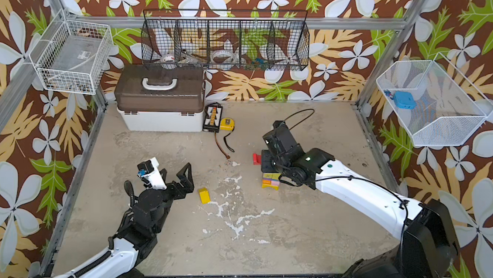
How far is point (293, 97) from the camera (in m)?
1.25
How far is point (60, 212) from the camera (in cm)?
95.2
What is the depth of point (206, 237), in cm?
86.0
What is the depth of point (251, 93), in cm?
123.7
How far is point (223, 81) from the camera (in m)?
1.19
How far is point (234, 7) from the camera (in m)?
0.92
